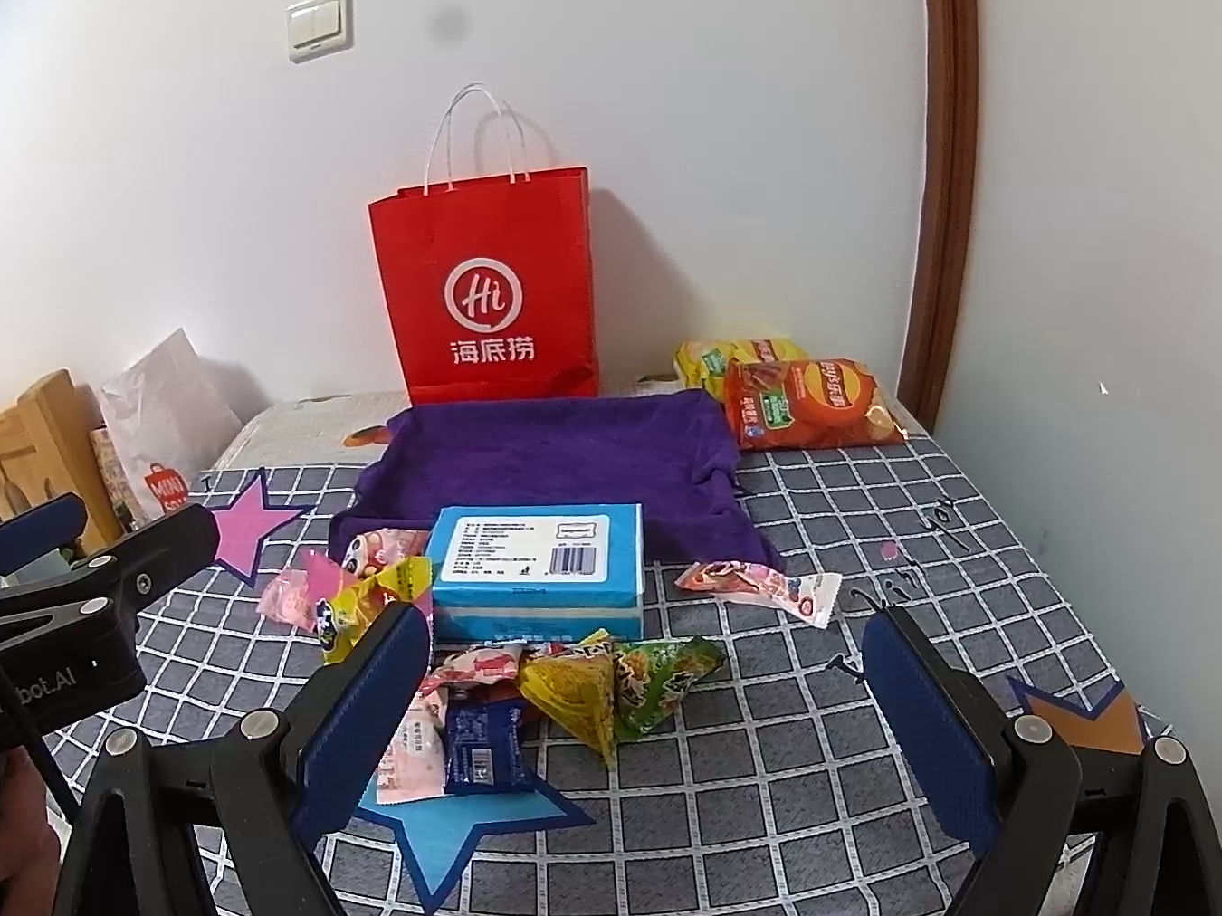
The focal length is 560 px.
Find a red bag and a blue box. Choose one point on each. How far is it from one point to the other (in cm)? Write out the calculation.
Red bag: at (482, 261), depth ~ 53.1 cm
Blue box: at (552, 571), depth ~ 35.9 cm
Difference in the image plane ~ 29.6 cm
Depth difference = 53.1 - 35.9 = 17.2 cm
Straight-line distance = sqrt(difference in the image plane**2 + depth difference**2) = sqrt(29.6**2 + 17.2**2) = 34.2 cm
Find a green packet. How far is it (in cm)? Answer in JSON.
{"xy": [658, 673], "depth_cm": 30.4}
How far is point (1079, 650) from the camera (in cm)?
32.2
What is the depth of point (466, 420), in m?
0.591
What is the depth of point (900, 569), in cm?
42.0
